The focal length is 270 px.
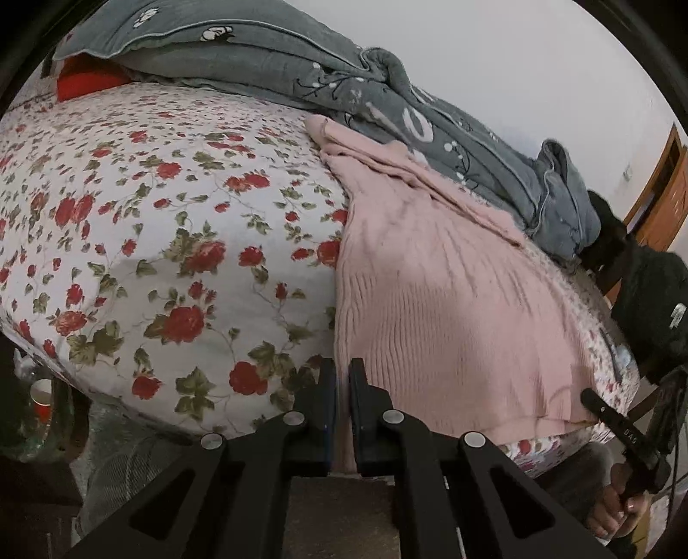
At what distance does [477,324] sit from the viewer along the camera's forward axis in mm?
171

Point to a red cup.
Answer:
(41, 400)

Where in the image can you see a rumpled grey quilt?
(301, 65)

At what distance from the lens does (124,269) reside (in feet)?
0.366

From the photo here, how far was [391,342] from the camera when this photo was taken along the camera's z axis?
141 millimetres

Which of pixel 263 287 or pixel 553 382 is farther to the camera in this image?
pixel 553 382

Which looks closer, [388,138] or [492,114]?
[388,138]

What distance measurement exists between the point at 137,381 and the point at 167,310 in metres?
0.040

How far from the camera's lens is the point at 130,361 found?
0.095m

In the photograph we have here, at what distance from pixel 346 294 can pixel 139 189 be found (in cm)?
14.9

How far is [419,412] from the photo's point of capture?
0.129 meters

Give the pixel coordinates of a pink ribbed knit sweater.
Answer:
(430, 280)

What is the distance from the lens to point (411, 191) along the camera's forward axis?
0.273 m

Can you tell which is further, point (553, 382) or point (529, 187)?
point (529, 187)

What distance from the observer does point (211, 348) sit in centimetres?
11.6

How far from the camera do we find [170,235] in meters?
0.124

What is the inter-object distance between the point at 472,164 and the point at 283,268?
0.618 meters

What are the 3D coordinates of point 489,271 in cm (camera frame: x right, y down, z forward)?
(14.1, -2.6, 22.0)

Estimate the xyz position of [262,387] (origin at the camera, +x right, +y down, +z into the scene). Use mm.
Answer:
(-37, 42, 117)

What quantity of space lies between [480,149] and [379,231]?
564mm
